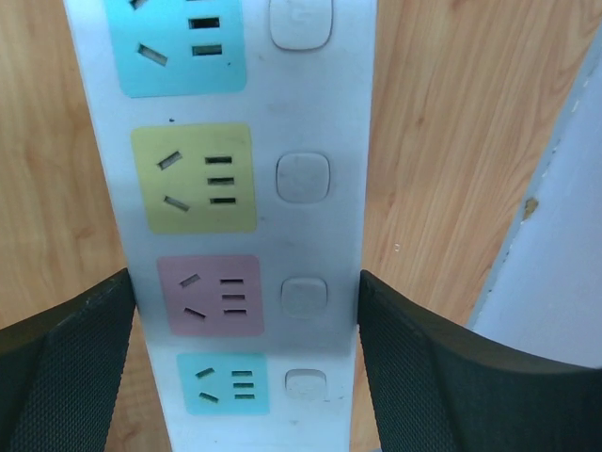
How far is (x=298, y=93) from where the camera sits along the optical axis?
10.9 centimetres

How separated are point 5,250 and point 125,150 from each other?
97 mm

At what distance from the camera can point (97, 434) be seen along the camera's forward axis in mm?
105

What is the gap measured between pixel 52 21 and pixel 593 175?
0.30 m

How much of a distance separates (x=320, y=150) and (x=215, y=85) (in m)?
0.03

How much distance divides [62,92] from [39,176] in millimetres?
36

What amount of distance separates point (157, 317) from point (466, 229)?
0.21m

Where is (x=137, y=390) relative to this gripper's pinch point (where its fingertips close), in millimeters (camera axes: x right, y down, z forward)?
(-80, 83, 93)

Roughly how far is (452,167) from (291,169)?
0.489 ft

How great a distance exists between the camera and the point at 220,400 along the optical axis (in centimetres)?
15.0

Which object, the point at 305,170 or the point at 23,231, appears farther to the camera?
the point at 23,231

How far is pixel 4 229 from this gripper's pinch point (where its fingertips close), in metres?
0.11

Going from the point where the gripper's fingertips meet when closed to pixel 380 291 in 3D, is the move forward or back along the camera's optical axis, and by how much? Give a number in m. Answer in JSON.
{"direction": "back", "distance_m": 0.027}

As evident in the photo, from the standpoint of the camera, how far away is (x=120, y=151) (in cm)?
11.3

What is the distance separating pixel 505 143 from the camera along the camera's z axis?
0.24 meters

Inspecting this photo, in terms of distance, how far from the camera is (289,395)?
149 mm

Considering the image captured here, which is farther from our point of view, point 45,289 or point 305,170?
point 45,289

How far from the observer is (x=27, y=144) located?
14.5 cm

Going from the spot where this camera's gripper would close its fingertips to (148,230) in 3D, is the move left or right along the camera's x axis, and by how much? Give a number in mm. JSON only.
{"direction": "left", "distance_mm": 28}

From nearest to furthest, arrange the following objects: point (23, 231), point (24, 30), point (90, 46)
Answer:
point (90, 46)
point (24, 30)
point (23, 231)

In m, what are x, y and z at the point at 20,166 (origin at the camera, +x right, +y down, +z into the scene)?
(-0.110, -0.023, 0.148)

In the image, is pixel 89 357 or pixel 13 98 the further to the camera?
pixel 13 98

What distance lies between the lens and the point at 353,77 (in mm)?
107

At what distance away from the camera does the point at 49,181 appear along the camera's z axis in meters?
0.15

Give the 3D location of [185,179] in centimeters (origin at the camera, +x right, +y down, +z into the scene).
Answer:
(-3.4, -1.4, 11.8)

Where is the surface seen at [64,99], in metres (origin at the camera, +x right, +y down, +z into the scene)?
(-0.088, -0.047, 0.142)

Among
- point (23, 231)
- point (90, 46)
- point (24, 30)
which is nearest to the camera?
point (90, 46)
